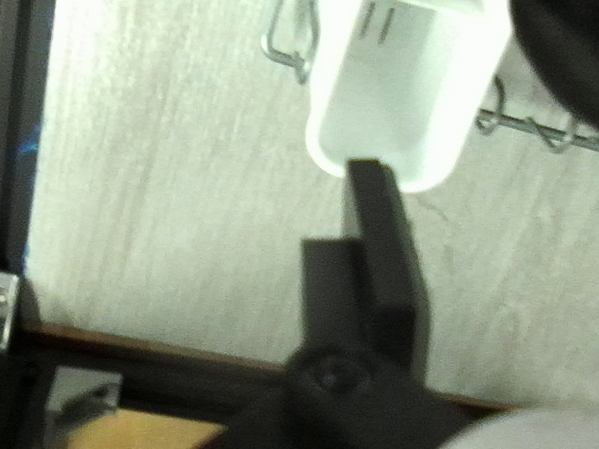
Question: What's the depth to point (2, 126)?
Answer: Close to 371 mm.

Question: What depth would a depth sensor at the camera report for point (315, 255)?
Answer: It's 137 mm away.

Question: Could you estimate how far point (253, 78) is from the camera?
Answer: Point (253, 78) sits about 363 mm away.

